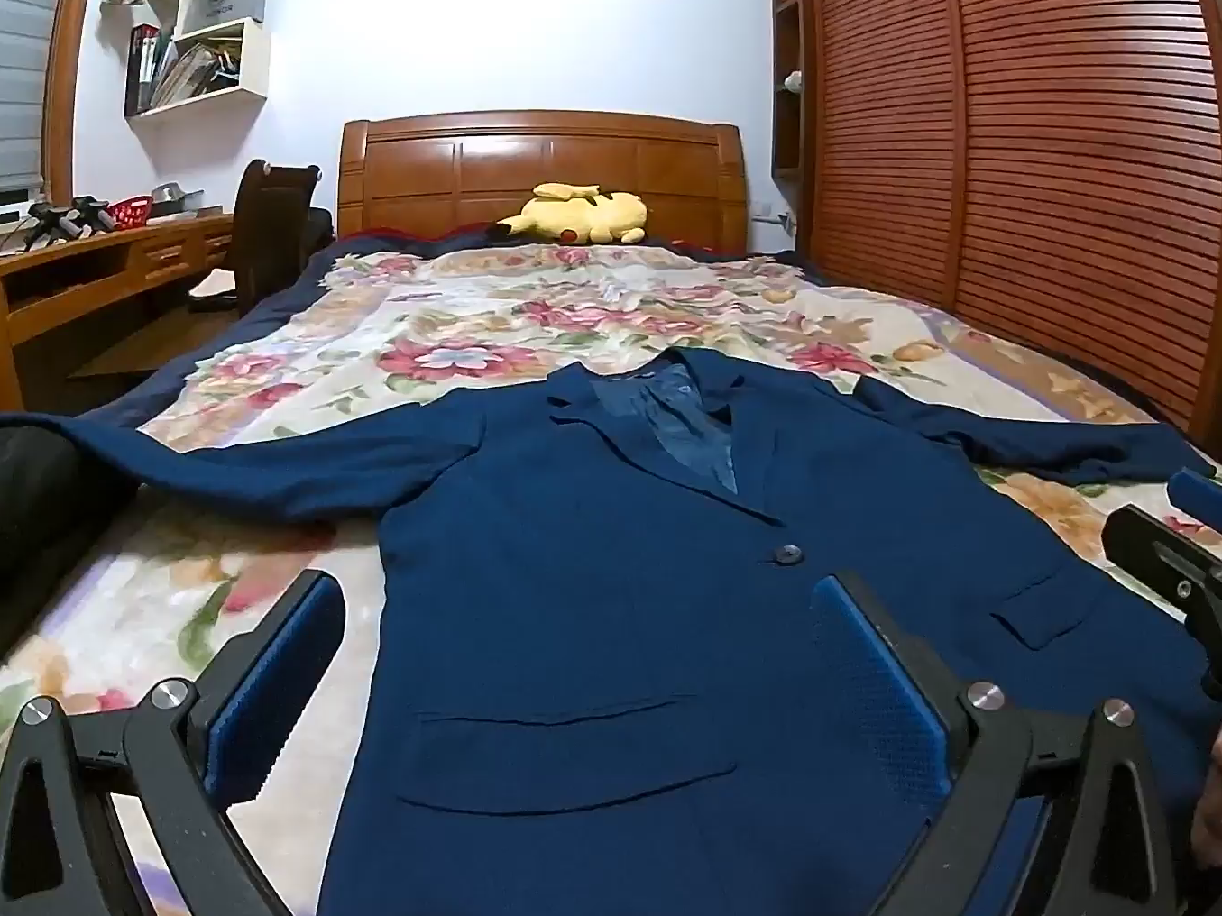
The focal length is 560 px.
Which is further off, the yellow plush toy at (579, 213) or the navy blue suit jacket at (635, 583)? Answer: The yellow plush toy, by depth.
Taking depth into account, what's the distance between the yellow plush toy at (579, 213) and the navy blue suit jacket at (635, 583)? Answer: Close to 146.3 cm.
How long is the yellow plush toy at (579, 213), measured along its longest visible side? Answer: Approximately 38.0 cm.
